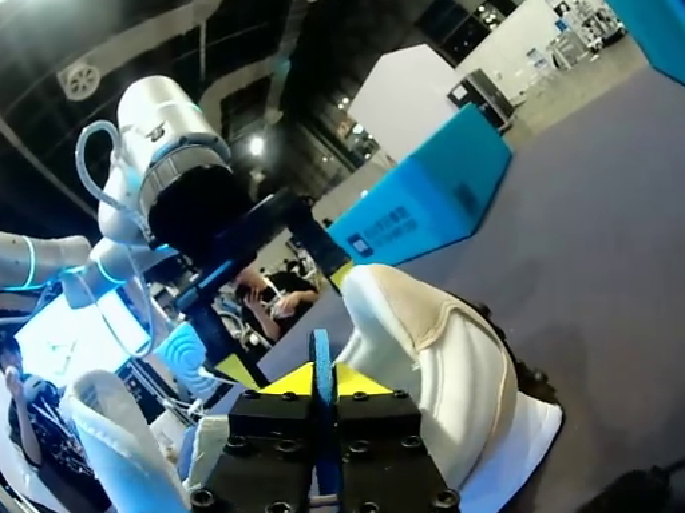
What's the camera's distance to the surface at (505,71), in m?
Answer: 4.603m
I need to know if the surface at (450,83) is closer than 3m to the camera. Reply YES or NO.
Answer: NO
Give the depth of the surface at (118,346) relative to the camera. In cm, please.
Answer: 126.3cm
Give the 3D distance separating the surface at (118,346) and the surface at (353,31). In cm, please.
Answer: 752.0cm
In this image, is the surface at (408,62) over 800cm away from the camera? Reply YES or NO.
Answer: NO
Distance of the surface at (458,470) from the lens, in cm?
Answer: 7.0cm
